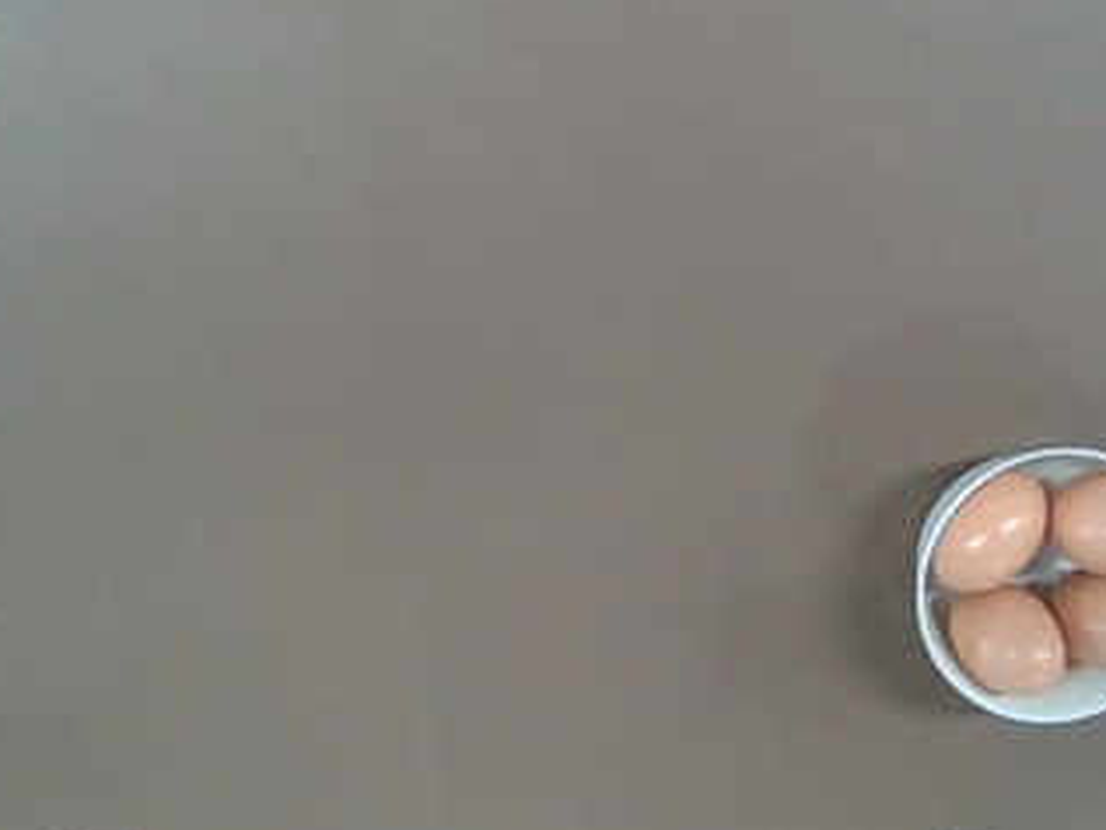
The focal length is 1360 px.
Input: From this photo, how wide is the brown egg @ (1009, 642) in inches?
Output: 1.7 in
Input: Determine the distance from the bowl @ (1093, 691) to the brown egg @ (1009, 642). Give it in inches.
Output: 2.1 in
